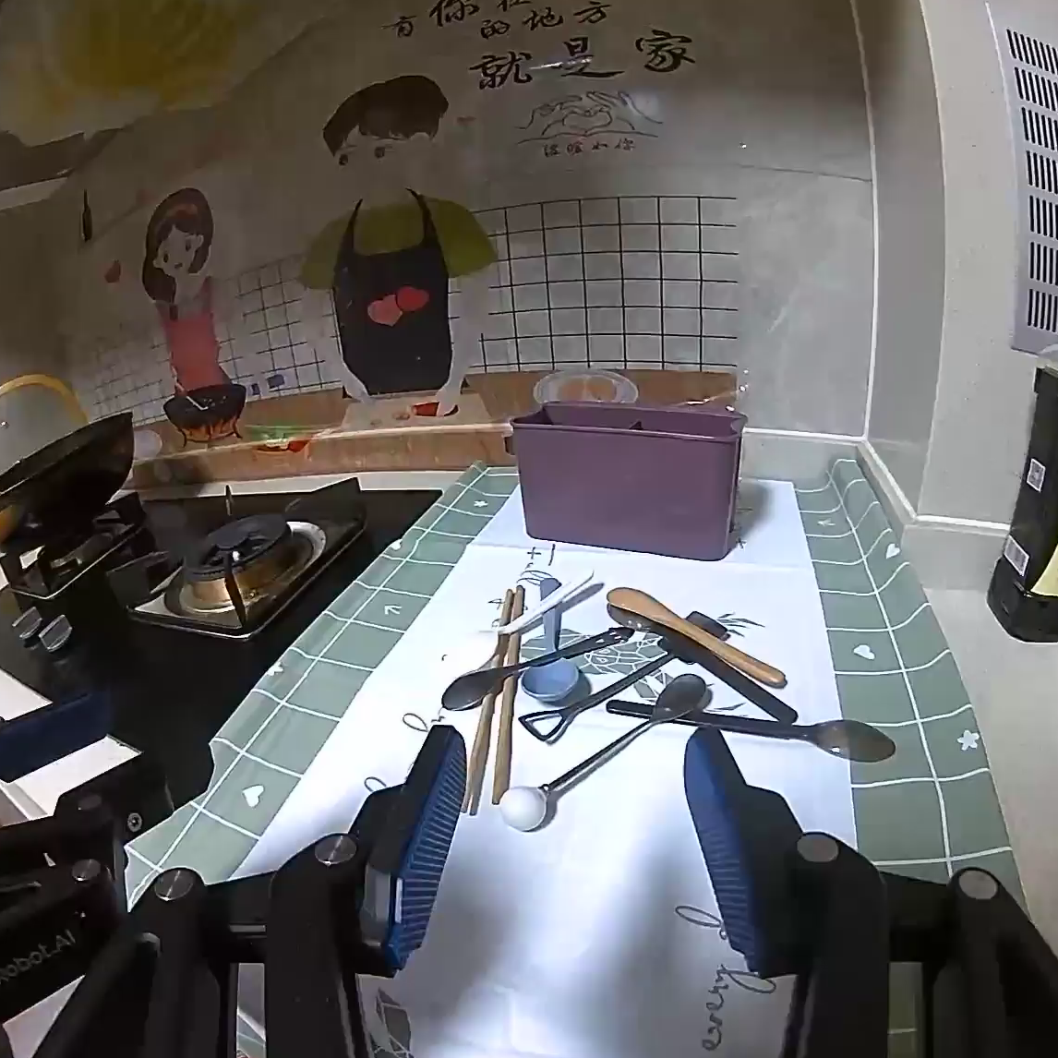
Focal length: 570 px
[INFO] width of the purple holder seen at [625, 477]: 183 mm
[INFO] nearer the camera, the cartoon cooking sticker seen at [390, 257] or the metal spoon seen at [522, 807]: The metal spoon
